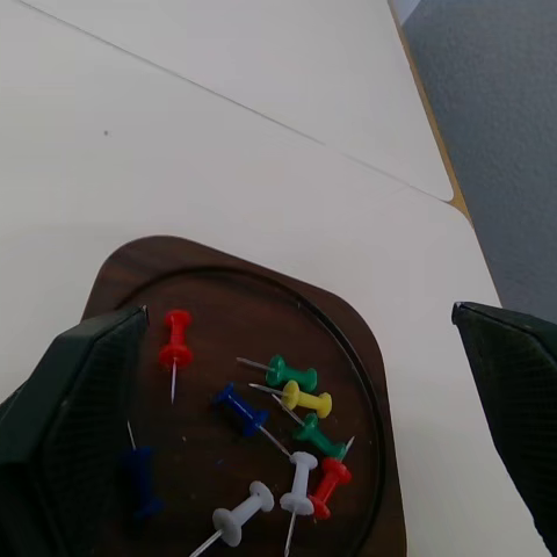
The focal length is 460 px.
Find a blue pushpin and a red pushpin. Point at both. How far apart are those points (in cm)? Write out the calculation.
Blue pushpin: at (254, 418), depth: about 15.5 cm
Red pushpin: at (174, 354), depth: about 14.4 cm
Difference across the image: about 3.4 cm
Depth difference = 15.5 - 14.4 = 1.1 cm
Distance = sqrt(difference across the image^2 + depth difference^2) = sqrt(3.4^2 + 1.1^2) = 3.6 cm
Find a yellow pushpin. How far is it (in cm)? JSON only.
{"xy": [293, 397], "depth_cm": 16.2}
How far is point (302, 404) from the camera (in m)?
0.165
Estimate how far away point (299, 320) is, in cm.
18.3
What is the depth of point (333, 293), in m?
0.202
